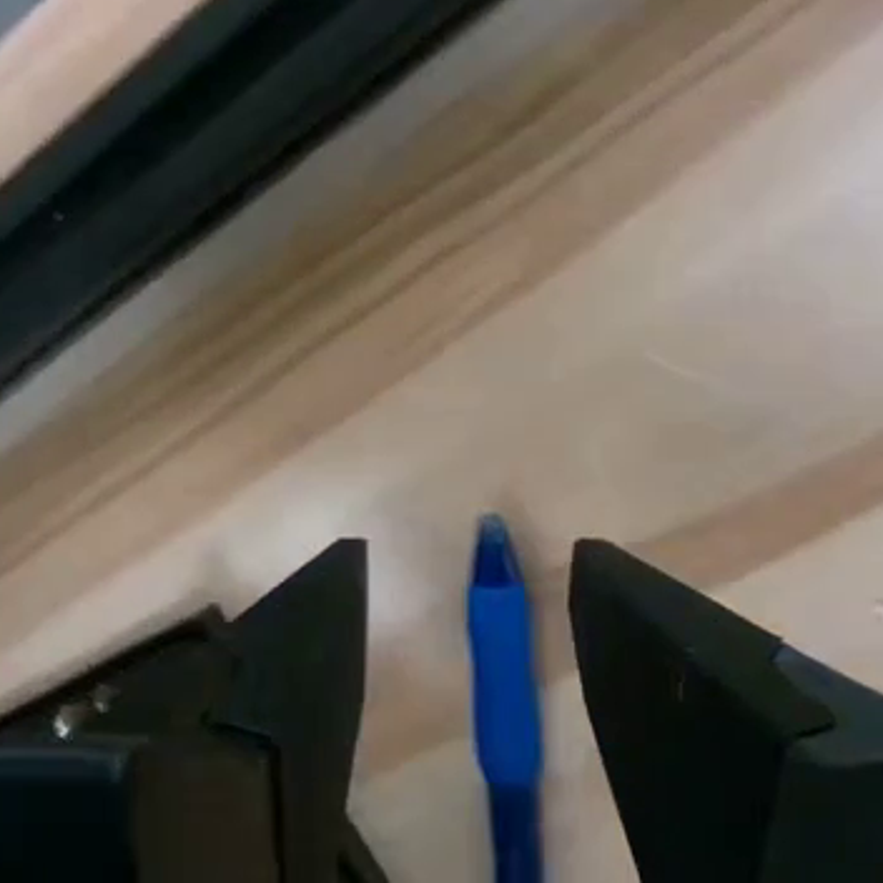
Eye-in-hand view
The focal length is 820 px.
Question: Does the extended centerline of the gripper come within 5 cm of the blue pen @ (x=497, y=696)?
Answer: Yep

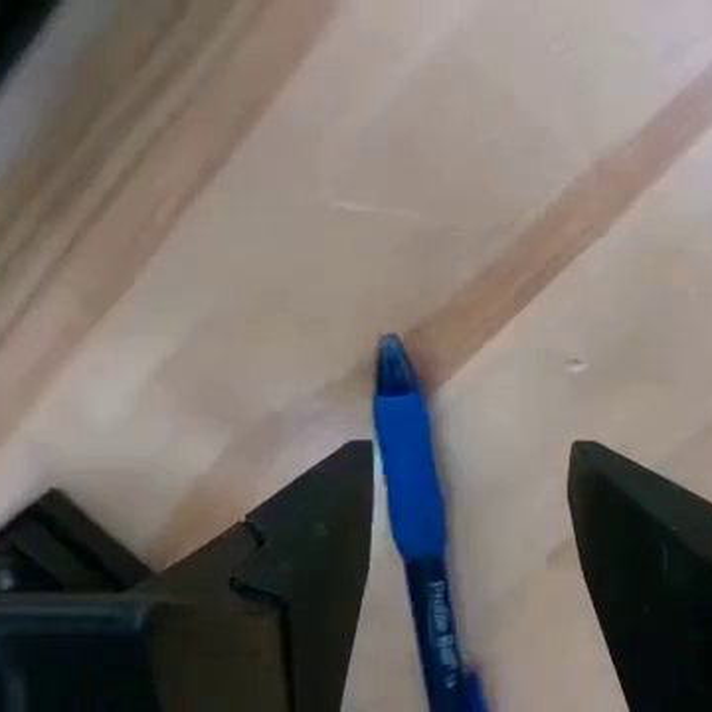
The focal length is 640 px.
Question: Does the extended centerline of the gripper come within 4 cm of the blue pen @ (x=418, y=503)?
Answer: Yep

